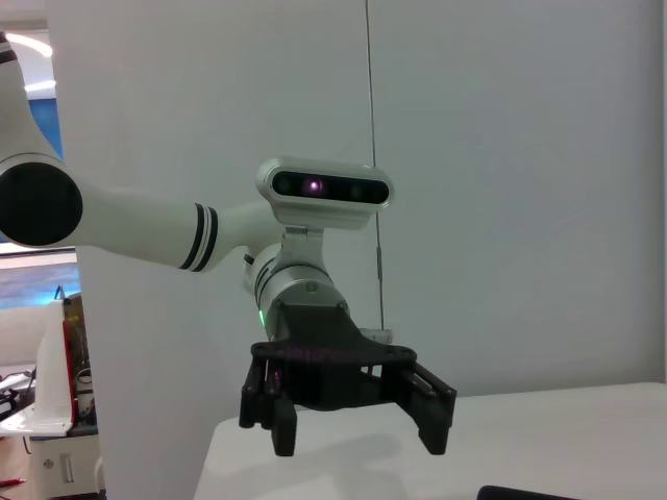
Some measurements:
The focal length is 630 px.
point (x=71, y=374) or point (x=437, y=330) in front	point (x=437, y=330)
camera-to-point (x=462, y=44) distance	77 cm
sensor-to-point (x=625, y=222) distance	83 cm
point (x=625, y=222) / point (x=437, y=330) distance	28 cm
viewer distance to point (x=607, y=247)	83 cm
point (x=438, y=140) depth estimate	79 cm
